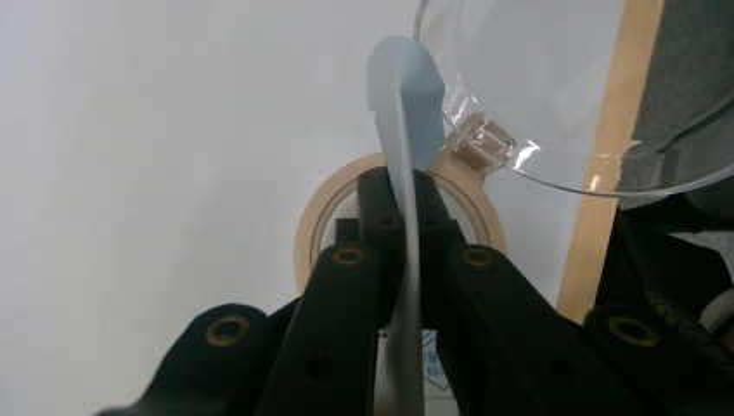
Input: What's the distance to the white tabletop at [154, 174] from the camera position?
Output: ~22.9 cm.
Input: Tell me the distance from the camera to the spot at [452, 144].
Output: ~14.1 cm.
Input: What's the depth of the spot at [56, 151] in this frame?
Output: ~22.7 cm.
Input: Out of the spot at [637, 182] and the spot at [244, 155], which one is the farther away?
Output: The spot at [244, 155].
Input: Depth reading at the spot at [224, 318]?
Output: ~6.4 cm.
Input: How far into the scene is the spot at [440, 297], counting from the camera?
Output: ~8.5 cm.
Input: What's the depth to the spot at [322, 373]?
Output: ~5.4 cm.
